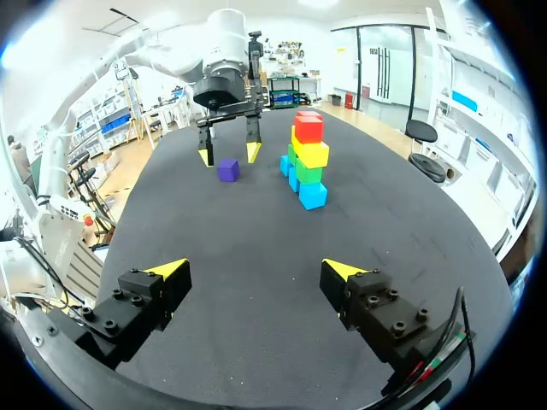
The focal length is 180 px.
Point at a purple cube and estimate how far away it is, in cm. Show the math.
Location: (228, 168)
Edges: (228, 159), (228, 181)
Span in pixels = 181 − 159 = 22 px
Actual span ≈ 4.1 cm
Distance = focal length × actual span / span in pixels = 180 × 4.1 / 22 = 33.5 cm
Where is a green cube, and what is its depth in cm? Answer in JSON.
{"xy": [308, 175], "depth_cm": 24.0}
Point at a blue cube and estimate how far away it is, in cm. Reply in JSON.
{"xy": [312, 196], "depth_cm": 24.3}
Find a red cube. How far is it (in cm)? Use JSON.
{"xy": [308, 127], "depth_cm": 21.1}
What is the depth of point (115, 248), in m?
0.216
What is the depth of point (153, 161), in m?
0.444
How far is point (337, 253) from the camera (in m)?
0.196
